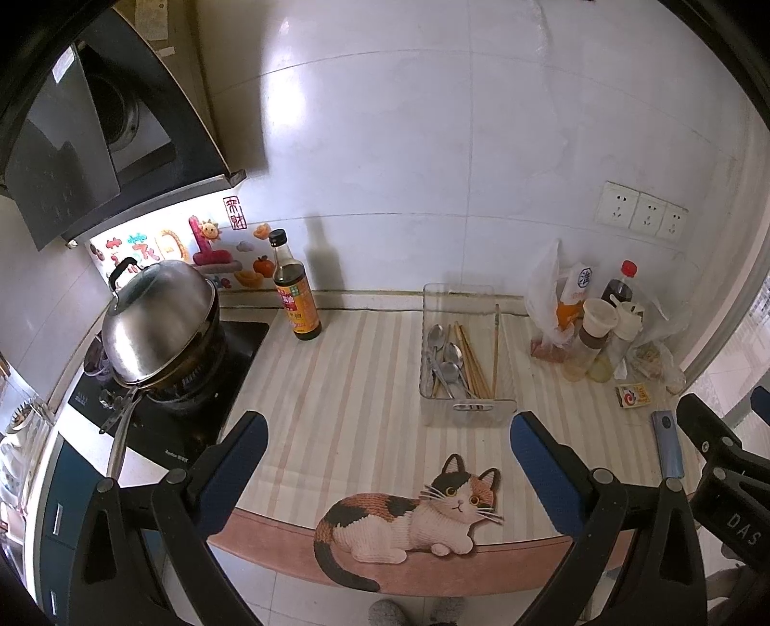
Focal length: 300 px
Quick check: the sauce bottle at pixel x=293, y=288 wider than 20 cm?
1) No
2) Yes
1
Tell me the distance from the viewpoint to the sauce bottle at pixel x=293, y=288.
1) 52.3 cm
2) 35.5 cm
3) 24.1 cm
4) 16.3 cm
1
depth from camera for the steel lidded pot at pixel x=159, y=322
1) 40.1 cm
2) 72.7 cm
1
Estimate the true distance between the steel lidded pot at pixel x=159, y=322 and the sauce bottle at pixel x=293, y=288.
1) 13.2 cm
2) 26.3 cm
2
